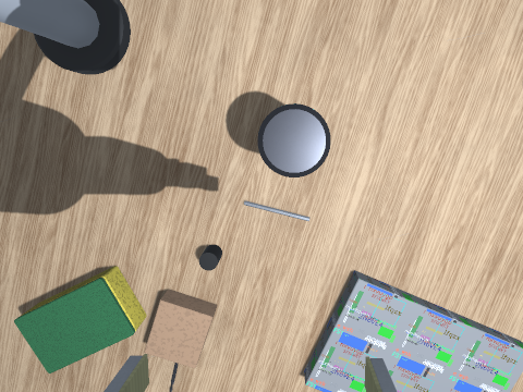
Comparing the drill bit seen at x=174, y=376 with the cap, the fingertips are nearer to the cap.
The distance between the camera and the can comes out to 27 centimetres.
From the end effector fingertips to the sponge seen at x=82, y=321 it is 35 centimetres.
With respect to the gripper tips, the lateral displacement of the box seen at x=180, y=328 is 11 centimetres left.
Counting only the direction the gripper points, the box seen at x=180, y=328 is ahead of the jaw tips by 27 centimetres.
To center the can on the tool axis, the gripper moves 1 centimetre right and 7 centimetres up.
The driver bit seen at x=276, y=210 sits 29 centimetres from the gripper's fingertips.
